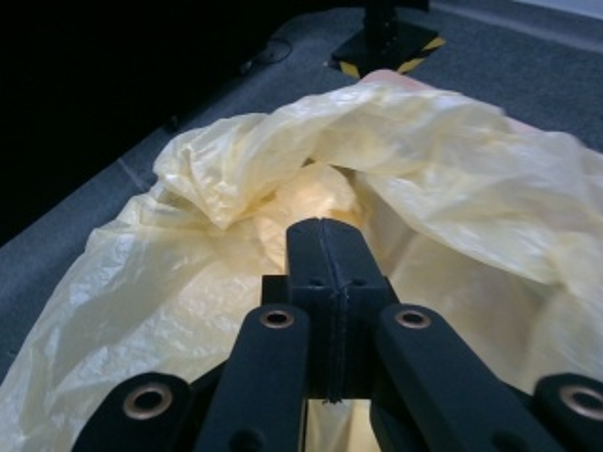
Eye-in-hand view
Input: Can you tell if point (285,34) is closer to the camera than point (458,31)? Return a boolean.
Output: false
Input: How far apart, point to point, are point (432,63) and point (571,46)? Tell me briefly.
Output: They're about 0.44 meters apart.
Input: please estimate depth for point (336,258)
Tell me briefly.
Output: Depth: 0.09 meters.
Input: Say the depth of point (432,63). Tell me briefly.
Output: I'd say 1.53 meters.
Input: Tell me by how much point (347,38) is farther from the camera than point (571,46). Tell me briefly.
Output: by 0.33 meters
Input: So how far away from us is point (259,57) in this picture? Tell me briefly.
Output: Close to 1.82 meters.
